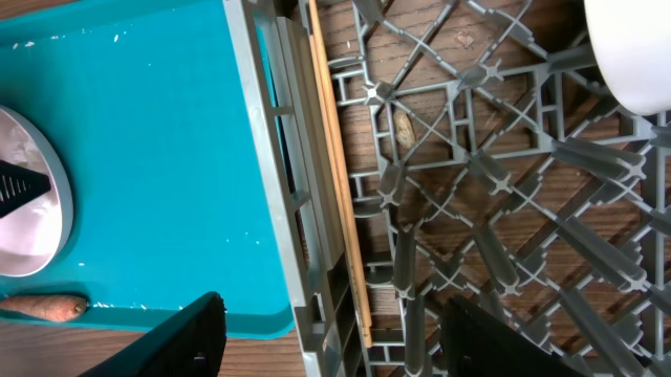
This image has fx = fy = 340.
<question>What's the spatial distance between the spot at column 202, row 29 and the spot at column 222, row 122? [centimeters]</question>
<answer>It comes to 7.3 centimeters.</answer>
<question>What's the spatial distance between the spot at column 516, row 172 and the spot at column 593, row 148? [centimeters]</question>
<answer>It comes to 5.5 centimeters.</answer>
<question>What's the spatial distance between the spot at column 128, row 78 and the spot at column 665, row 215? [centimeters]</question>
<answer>It comes to 40.3 centimeters.</answer>
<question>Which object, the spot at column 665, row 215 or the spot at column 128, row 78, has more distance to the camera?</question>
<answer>That's the spot at column 128, row 78.</answer>
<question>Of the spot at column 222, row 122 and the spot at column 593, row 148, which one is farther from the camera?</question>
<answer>The spot at column 222, row 122 is further away.</answer>
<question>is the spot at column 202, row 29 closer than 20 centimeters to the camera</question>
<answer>no</answer>
